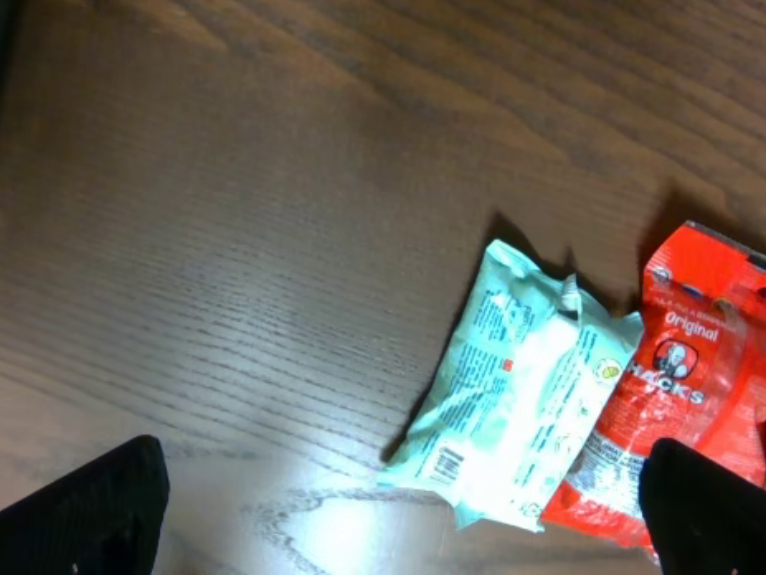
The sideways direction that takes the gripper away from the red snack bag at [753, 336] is left.
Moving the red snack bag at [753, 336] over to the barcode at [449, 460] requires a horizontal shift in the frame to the left.
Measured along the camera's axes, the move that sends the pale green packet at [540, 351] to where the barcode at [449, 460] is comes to 4 cm left, 5 cm down and 1 cm forward.
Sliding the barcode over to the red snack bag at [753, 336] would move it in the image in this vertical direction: up.
